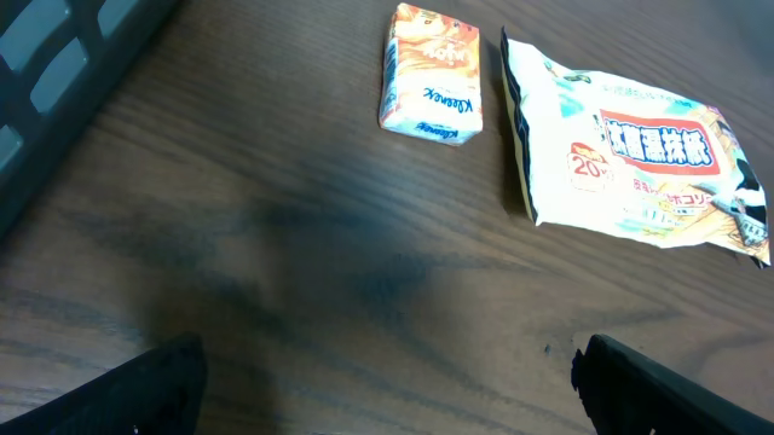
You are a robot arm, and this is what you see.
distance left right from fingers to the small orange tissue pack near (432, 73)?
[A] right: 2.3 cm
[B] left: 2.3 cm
A
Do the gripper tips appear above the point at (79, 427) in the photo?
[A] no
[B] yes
B
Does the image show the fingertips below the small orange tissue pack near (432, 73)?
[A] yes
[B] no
A
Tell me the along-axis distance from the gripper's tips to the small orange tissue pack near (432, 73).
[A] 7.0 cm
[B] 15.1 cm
B
